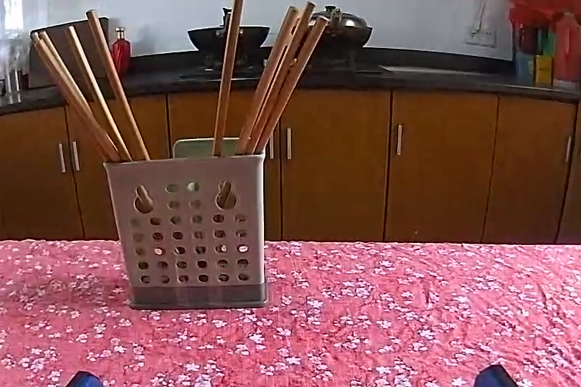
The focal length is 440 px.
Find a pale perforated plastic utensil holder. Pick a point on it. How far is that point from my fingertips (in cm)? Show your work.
Where the fingertips would meet: at (294, 368), depth ≈ 12.9 cm
Pale perforated plastic utensil holder: at (193, 250), depth ≈ 38.1 cm
Ahead = object depth - fingertip depth = 38.1 - 12.9 = 25.2 cm
Right of the fingertips ≈ -8.6 cm
Down from the fingertips ≈ -3.3 cm
Total distance = √(ahead² + right² + down²) = √(25.2² + (-8.6)² + (-3.3)²) = 26.8 cm
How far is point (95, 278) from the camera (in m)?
0.452
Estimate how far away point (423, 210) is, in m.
1.612
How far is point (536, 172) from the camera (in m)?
1.553
